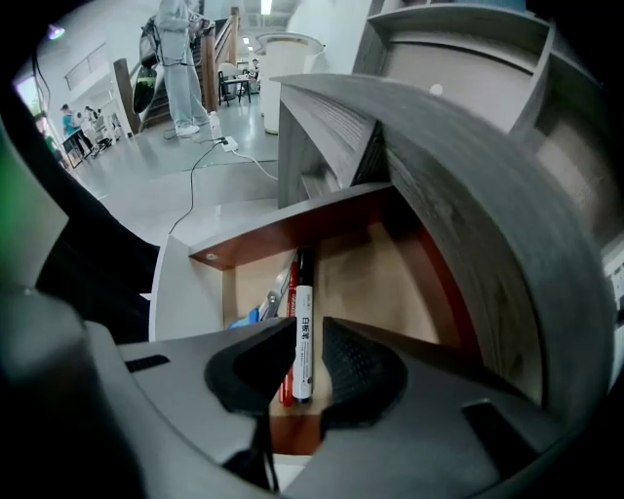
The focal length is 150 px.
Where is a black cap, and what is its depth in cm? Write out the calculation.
Location: (304, 253)
Edge pixels: (305, 248), (305, 285)
Span in the image = 285 − 248 = 37 px
Actual span ≈ 4.1 cm
Depth = focal length × actual span ÷ span in the image = 150 × 4.1 ÷ 37 = 16.6 cm
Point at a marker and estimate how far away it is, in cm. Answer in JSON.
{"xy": [302, 367], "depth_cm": 11.2}
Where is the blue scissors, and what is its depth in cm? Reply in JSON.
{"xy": [267, 311], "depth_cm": 14.7}
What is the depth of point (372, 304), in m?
0.13
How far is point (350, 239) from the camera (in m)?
0.16
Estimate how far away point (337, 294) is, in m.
0.14
